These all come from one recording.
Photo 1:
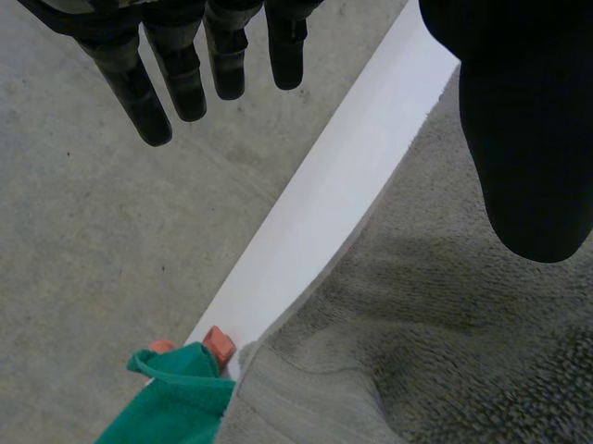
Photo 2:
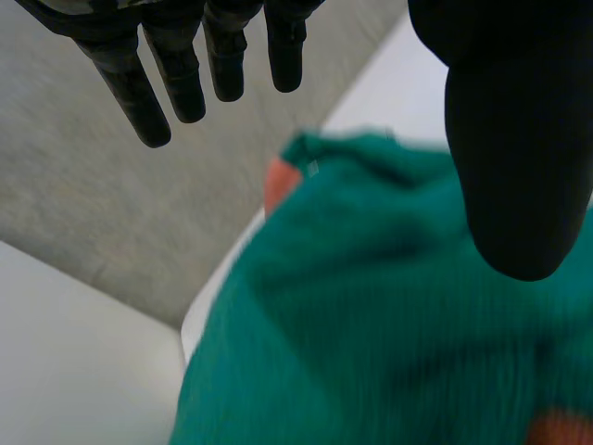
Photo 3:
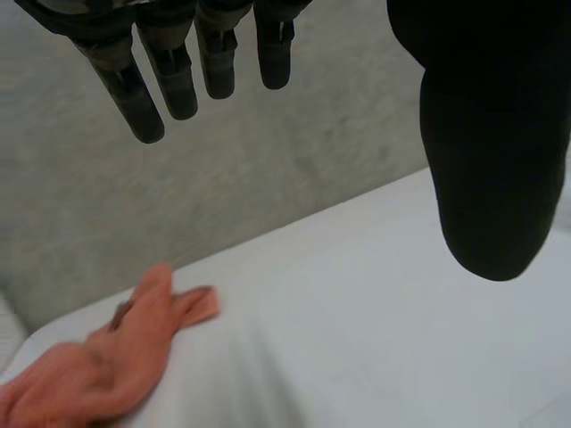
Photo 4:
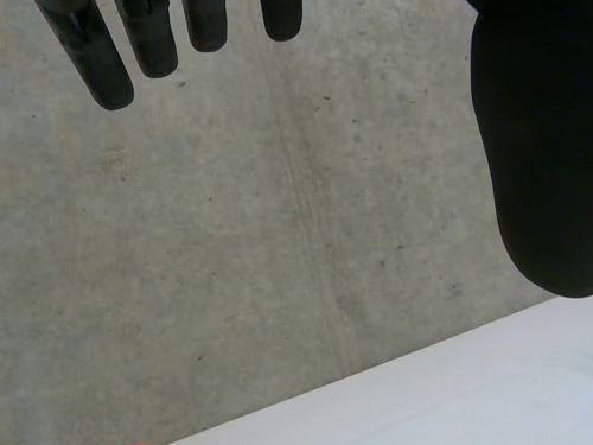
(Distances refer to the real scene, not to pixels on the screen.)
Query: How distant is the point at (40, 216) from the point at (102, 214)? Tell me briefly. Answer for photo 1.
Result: About 8.3 centimeters apart.
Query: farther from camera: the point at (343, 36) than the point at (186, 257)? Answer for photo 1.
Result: yes
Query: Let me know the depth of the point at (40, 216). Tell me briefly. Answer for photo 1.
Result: It's 54.0 centimeters away.
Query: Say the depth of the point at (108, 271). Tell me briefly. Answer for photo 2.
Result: Looks like 51.0 centimeters.
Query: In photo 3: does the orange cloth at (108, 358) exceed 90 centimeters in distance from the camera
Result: no
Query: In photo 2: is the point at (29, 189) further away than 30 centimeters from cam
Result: yes
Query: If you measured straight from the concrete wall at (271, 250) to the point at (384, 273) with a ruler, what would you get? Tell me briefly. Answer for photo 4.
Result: roughly 18.5 centimeters
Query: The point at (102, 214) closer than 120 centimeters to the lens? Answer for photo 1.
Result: yes
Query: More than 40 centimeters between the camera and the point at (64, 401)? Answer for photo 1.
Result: yes
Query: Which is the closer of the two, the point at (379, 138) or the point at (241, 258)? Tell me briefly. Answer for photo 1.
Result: That's the point at (379, 138).
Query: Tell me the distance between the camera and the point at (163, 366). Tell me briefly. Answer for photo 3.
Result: 38.4 centimeters, roughly.
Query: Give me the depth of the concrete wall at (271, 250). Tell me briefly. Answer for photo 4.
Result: Looks like 69.9 centimeters.
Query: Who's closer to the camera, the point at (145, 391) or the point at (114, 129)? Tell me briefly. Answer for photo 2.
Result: It's the point at (145, 391).
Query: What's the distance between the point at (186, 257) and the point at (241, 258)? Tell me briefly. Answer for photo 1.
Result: 9.4 centimeters
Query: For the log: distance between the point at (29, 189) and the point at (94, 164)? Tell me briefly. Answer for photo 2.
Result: Looks like 8.2 centimeters.
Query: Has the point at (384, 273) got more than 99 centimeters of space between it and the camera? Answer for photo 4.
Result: no
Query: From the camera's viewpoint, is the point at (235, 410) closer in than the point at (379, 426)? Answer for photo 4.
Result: no
